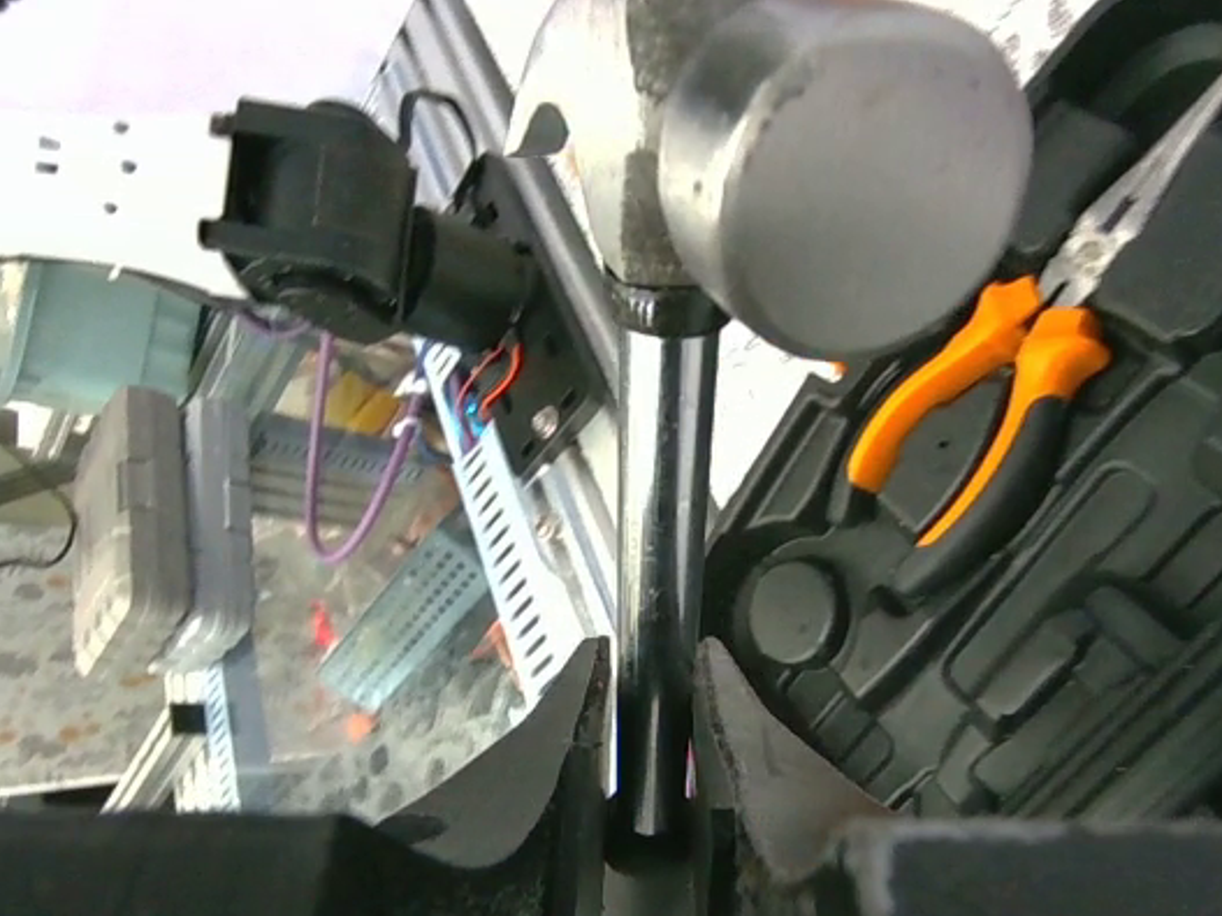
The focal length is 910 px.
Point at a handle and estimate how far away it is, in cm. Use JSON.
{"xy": [1063, 353], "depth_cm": 24.5}
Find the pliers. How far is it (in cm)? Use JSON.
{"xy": [1028, 325], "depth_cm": 25.9}
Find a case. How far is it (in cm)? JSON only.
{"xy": [1172, 645], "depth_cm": 22.2}
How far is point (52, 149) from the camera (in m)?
0.350
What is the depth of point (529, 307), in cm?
45.7
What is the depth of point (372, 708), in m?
0.535
